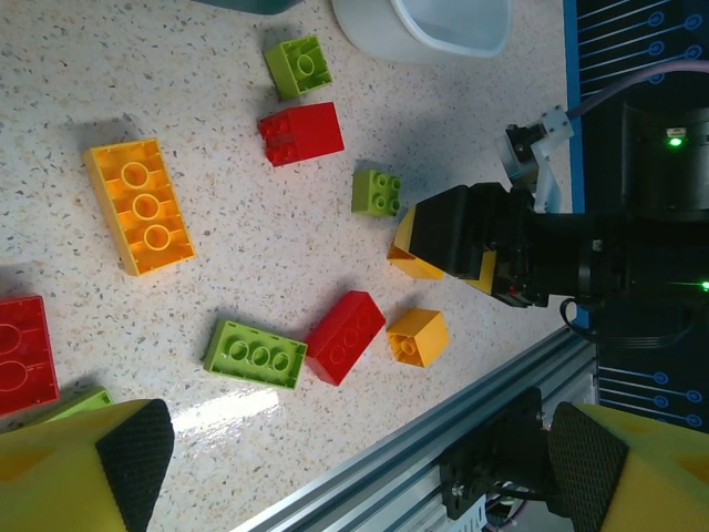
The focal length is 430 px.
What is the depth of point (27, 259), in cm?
20.0
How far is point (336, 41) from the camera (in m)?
0.320
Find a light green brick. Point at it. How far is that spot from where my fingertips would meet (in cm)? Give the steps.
Where the fingertips would meet: pixel (360, 423), depth: about 9.3 cm
Light green brick: pixel (296, 61), depth: about 27.3 cm
Ahead = object depth - fingertip depth = 27.3 - 9.3 = 18.0 cm
Right of the fingertips: about -3.8 cm
Down from the fingertips: about -16.4 cm
Distance = sqrt(ahead^2 + right^2 + down^2) = sqrt(18.0^2 + (-3.8)^2 + (-16.4)^2) = 24.6 cm
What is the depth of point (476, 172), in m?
0.449
